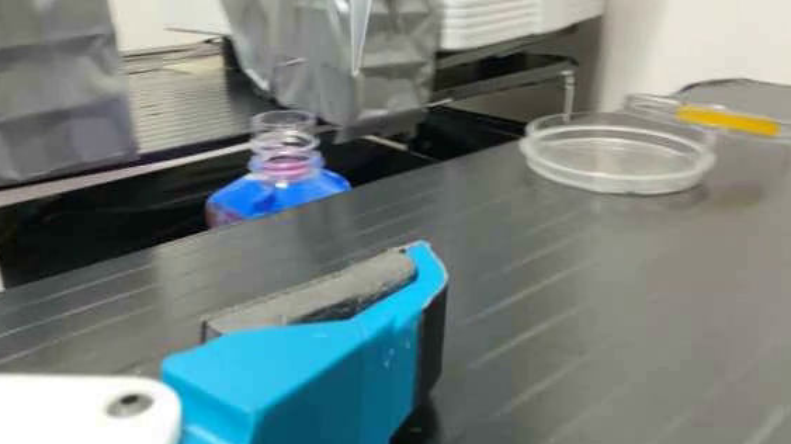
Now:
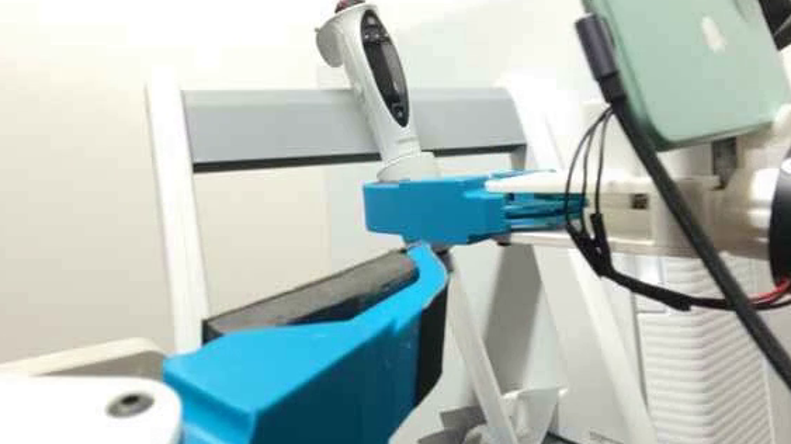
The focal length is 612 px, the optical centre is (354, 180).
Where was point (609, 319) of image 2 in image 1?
out of view
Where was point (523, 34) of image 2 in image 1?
out of view
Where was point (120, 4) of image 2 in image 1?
out of view
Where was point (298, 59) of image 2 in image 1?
out of view
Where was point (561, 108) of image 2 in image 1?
out of view
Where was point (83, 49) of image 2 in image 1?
out of view
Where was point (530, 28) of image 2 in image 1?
out of view
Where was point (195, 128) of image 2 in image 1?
out of view
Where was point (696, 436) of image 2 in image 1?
out of view
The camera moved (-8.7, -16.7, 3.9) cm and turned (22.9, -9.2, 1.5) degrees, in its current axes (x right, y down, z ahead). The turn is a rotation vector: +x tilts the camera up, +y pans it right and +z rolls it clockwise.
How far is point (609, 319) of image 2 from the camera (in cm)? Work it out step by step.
In image 1: out of view, so can't triangulate
Depth by eye ≈ 42.2 cm
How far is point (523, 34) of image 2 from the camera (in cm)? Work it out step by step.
In image 1: out of view, so can't triangulate
Depth by eye ≈ 51.0 cm
